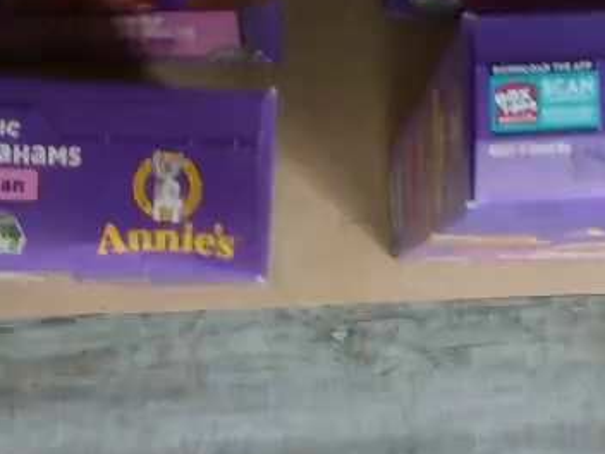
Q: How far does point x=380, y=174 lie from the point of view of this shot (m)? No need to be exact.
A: The depth is 0.44 metres.
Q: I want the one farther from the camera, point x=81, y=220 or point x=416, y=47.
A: I'd go with point x=416, y=47.
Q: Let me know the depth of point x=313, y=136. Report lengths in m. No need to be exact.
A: 0.44 metres or so.
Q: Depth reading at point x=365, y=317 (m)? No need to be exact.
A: Depth: 0.51 metres.
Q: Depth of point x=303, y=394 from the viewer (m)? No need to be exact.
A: About 0.50 metres.
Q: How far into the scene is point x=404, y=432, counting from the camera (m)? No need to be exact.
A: Roughly 0.50 metres.
